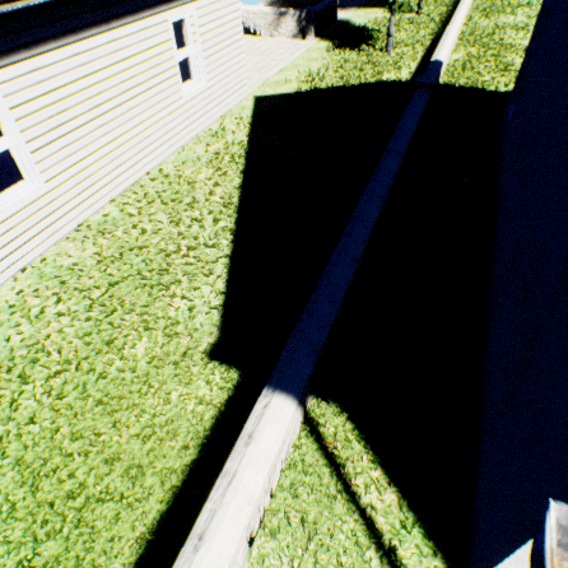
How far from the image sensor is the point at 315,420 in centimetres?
451

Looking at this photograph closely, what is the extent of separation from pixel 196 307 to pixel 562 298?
4.38 m

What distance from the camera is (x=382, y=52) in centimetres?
1439

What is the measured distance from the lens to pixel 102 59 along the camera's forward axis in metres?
6.81

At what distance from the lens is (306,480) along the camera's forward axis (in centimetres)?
407

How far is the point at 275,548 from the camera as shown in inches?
146

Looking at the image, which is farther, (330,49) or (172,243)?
(330,49)

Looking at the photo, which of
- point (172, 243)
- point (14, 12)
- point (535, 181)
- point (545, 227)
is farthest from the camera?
point (172, 243)

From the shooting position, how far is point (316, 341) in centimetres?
434

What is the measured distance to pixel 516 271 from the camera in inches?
172

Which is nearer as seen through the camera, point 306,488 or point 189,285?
point 306,488

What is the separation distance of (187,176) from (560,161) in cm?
665

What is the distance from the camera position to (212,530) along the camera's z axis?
3.09 meters

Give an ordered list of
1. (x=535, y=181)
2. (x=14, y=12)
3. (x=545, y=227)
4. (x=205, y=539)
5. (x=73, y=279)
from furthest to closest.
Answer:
(x=73, y=279) → (x=14, y=12) → (x=535, y=181) → (x=545, y=227) → (x=205, y=539)

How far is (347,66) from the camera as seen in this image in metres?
13.3

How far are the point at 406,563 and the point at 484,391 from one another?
6.14ft

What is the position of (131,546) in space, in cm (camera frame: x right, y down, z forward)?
(-136, 234, 375)

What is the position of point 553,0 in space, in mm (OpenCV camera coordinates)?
(4402, -4646, 6458)

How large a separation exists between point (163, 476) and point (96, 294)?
10.1 feet

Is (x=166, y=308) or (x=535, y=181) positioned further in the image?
(x=166, y=308)

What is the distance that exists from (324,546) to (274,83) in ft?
40.5

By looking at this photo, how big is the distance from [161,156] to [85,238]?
111 inches

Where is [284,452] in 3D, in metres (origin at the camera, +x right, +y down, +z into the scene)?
(0.01, 1.64, 4.05)
